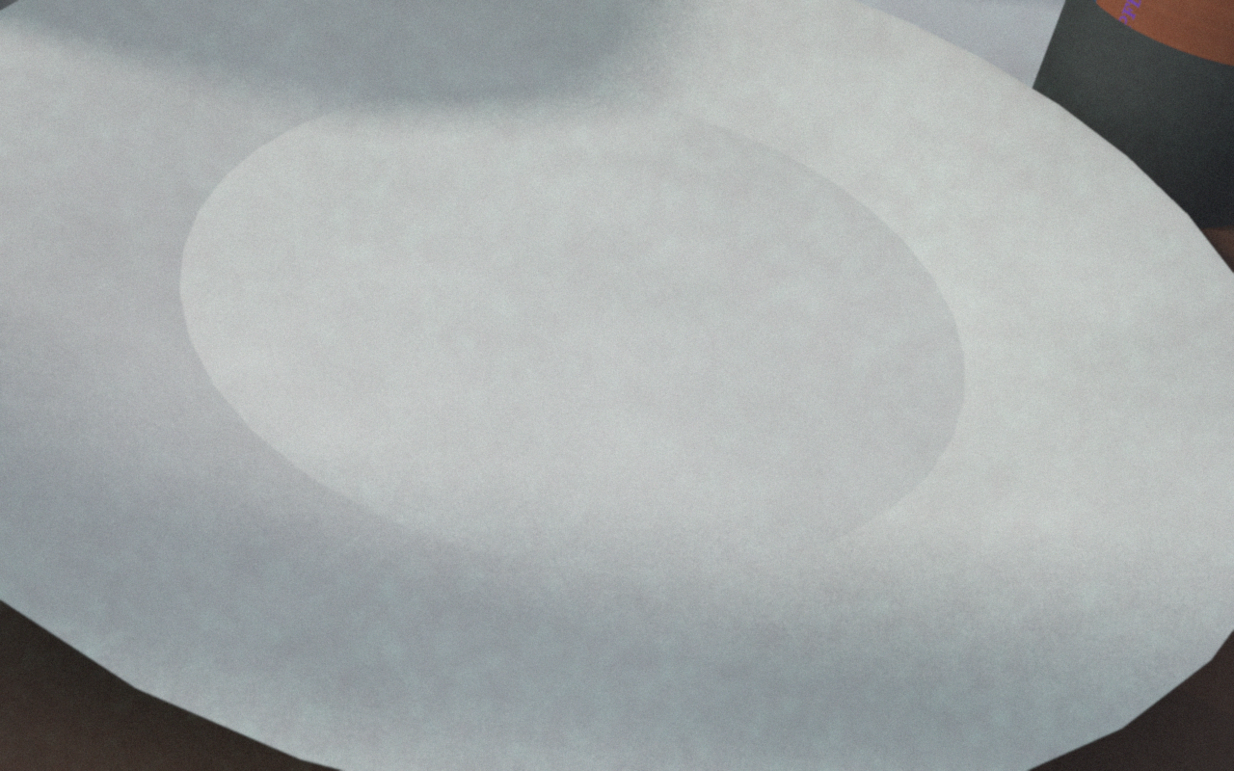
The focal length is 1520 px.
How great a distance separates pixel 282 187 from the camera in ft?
0.951

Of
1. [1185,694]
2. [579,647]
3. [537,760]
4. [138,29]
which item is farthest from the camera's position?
[138,29]

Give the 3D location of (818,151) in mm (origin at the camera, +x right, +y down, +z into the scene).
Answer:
(44, -51, 331)

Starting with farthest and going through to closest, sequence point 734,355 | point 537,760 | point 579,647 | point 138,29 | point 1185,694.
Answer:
1. point 138,29
2. point 734,355
3. point 1185,694
4. point 579,647
5. point 537,760

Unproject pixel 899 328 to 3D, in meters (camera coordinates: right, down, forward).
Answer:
(0.054, -0.011, 0.288)

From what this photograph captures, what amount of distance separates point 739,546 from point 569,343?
0.175ft

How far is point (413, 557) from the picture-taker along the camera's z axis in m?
0.220

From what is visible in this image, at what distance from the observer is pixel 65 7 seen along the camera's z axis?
30.1 centimetres

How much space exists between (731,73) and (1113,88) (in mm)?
84

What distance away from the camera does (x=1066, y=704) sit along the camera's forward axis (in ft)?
0.668

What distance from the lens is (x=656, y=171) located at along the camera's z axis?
0.317 m

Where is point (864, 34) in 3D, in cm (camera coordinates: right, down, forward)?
(5.8, -8.2, 35.5)

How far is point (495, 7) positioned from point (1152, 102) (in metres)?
0.147

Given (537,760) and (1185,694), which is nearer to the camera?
(537,760)

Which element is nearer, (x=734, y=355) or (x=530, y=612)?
(x=530, y=612)

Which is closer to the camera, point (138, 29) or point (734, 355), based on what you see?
point (734, 355)

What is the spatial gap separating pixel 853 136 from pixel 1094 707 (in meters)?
0.164

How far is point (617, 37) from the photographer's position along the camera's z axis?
1.142 ft

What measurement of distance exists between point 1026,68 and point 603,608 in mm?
237

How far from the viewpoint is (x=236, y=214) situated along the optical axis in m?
0.281

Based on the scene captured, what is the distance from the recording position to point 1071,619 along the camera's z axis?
0.220 m

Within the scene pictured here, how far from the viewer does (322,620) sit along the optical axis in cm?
20.0

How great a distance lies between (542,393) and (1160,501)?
10.2 centimetres
